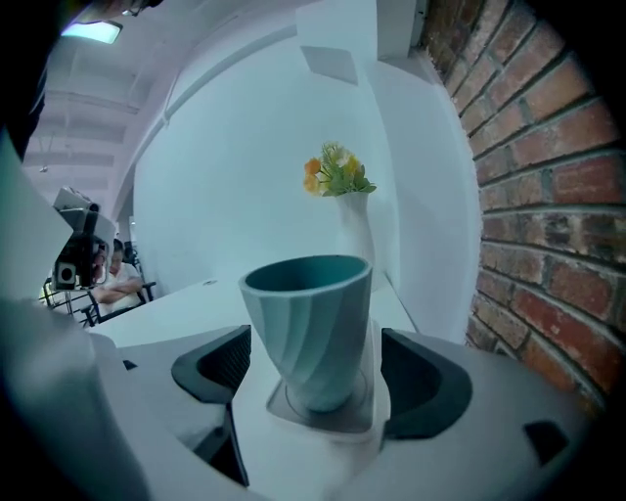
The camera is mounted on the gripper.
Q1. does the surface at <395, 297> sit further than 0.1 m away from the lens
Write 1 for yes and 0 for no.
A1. 1

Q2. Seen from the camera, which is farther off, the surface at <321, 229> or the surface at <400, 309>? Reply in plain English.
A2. The surface at <321, 229> lies farther out.

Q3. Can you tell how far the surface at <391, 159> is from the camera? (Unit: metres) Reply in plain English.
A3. Close to 0.272 m.

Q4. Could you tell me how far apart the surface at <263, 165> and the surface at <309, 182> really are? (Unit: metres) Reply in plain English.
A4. 0.347 m

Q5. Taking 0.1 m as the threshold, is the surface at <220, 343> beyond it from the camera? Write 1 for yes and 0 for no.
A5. 0

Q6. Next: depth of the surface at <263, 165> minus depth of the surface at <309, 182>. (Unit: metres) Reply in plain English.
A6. Roughly 0.225 m farther from the camera.

